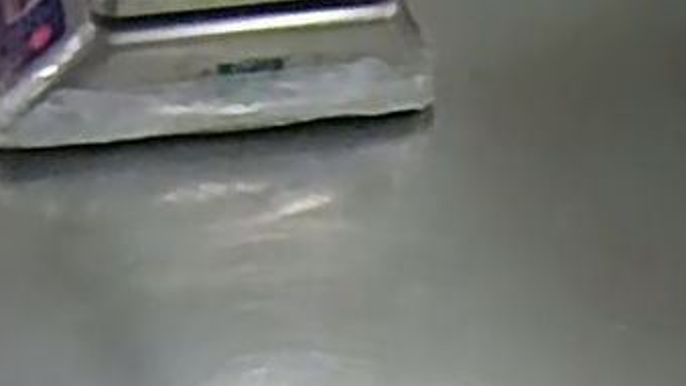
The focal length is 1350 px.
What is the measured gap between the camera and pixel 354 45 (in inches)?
32.10

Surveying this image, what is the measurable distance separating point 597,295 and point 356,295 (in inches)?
5.08

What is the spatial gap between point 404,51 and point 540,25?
0.178 m

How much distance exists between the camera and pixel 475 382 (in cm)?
69.4

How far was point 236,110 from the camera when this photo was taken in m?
0.811

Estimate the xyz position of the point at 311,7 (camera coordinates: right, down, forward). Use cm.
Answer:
(-1.9, -11.1, 80.8)

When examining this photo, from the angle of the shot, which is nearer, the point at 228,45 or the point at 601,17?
the point at 228,45

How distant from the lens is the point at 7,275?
75.5 centimetres

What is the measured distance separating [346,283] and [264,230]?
0.069 meters

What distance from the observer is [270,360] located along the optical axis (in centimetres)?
68.8

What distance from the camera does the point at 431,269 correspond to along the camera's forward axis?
0.766m

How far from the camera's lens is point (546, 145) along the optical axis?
2.777 feet

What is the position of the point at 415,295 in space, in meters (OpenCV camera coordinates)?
(0.039, 0.056, 0.748)

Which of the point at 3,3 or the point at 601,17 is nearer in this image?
the point at 3,3

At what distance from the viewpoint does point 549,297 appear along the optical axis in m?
0.744

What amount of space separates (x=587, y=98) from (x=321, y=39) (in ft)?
0.633

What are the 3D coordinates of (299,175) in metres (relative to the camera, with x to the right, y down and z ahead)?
(-0.027, -0.011, 0.833)

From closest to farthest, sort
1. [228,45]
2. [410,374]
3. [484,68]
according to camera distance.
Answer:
1. [410,374]
2. [228,45]
3. [484,68]

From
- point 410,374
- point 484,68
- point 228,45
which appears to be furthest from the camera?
point 484,68

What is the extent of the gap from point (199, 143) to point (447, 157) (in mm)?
154

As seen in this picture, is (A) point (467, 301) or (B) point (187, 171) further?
(B) point (187, 171)

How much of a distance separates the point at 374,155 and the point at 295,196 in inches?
2.39

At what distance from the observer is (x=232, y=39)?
31.40 inches
